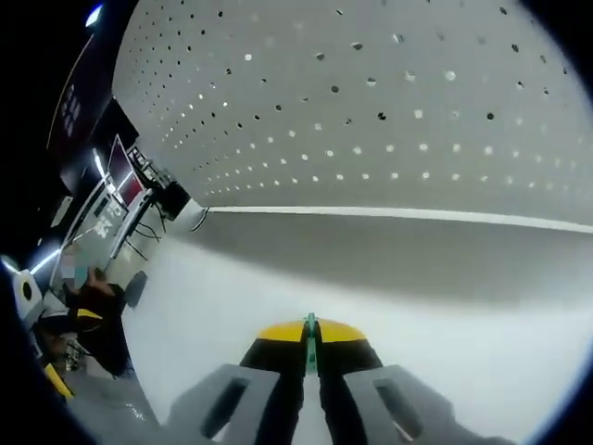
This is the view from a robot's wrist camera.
For my depth test, please say which of the pegboard at column 389, row 102 and point column 264, row 111 is the farther object. Answer in a sentence. -> It would be point column 264, row 111.
What's the depth of point column 369, row 124 in this frame in cm? Tell me briefly. -> 11.9 cm from the camera.
Distance of point column 425, row 207 from the lens in cm? Answer in a sentence. -> Its depth is about 15.5 cm.
If I'm looking through this camera, how far away is point column 269, row 109 in cm? Answer in a sentence. -> It's roughly 13.8 cm from the lens.
